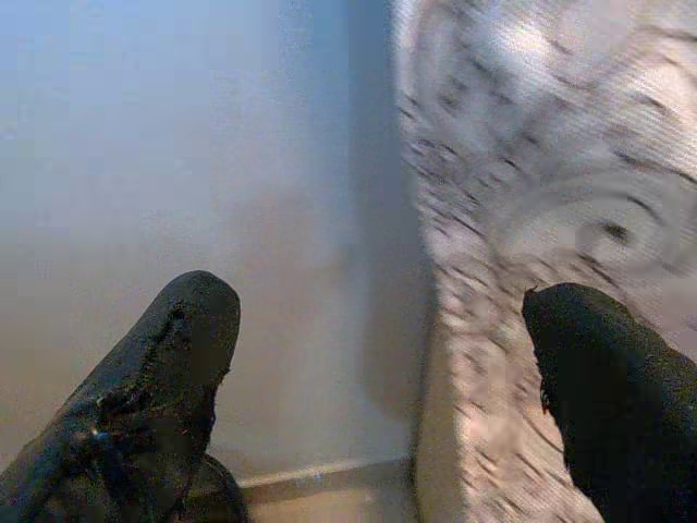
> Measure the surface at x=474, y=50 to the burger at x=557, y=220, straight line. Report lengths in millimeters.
No burger in this image.
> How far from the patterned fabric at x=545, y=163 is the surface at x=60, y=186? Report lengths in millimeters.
336
